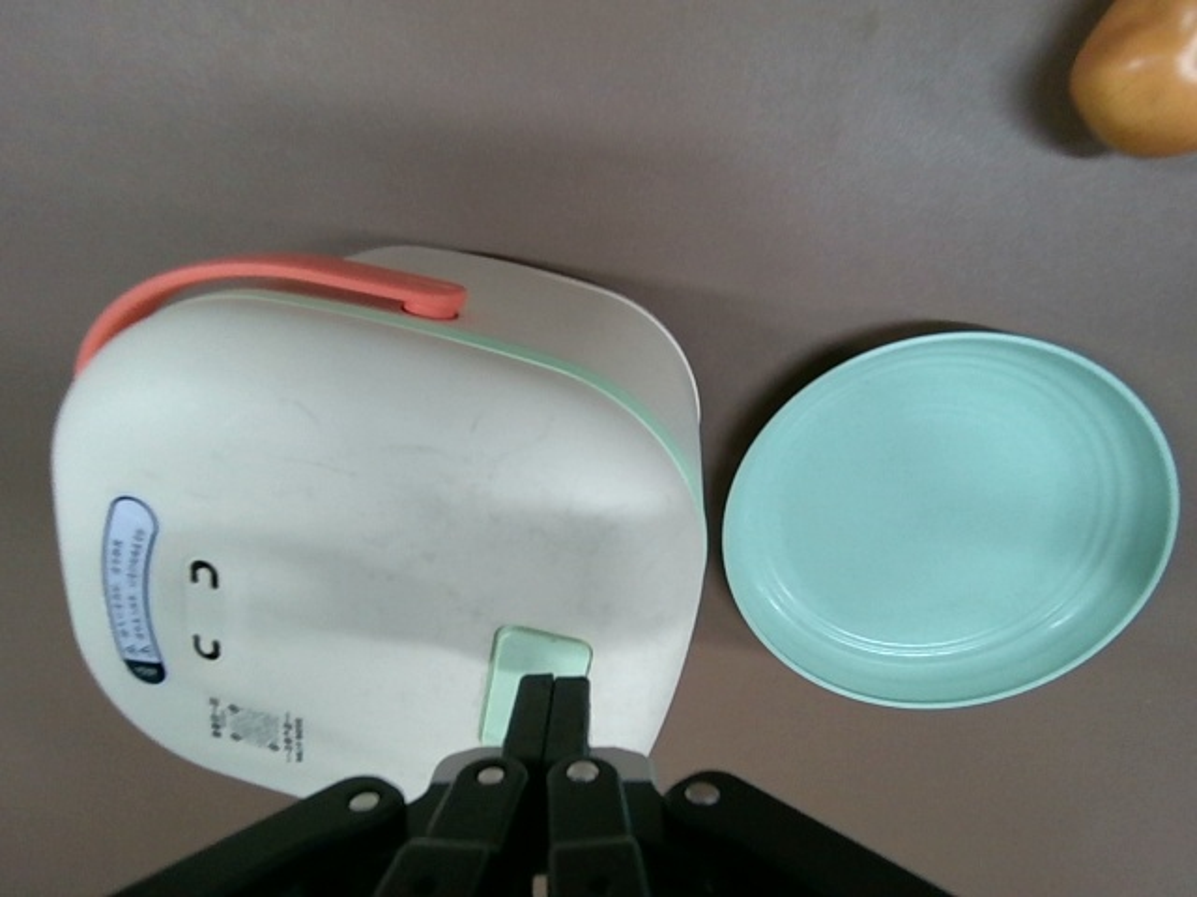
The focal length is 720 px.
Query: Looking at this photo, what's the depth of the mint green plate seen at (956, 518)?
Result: Roughly 0.345 m
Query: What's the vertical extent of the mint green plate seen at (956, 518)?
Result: Roughly 0.022 m
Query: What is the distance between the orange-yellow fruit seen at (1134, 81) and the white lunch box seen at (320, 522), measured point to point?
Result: Roughly 0.290 m
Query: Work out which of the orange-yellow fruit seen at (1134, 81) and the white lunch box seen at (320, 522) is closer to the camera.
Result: The white lunch box
